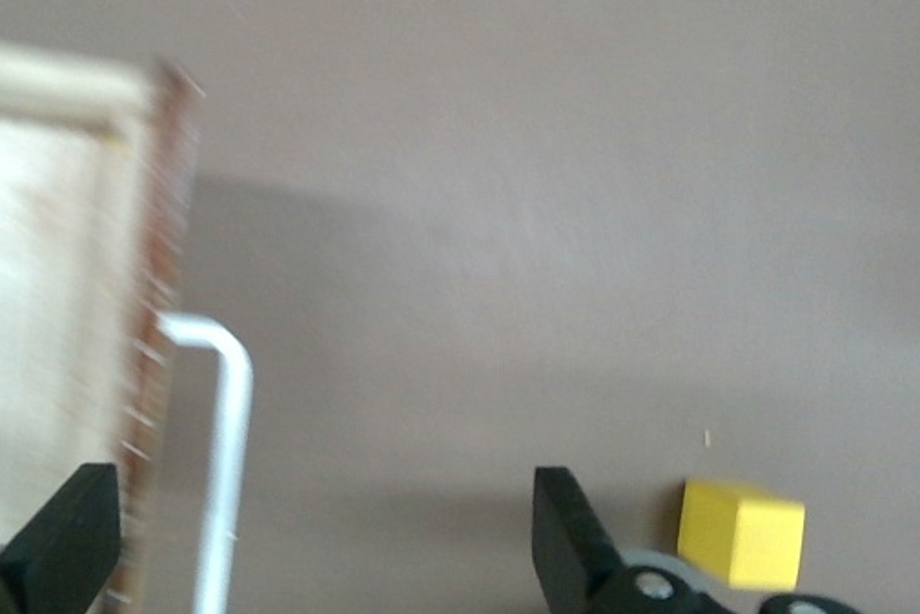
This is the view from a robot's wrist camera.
How much reach is still needed along the approach axis to get level with the block? approximately 0.245 m
how far is the block off the gripper centerline, left or right? right by 0.233 m
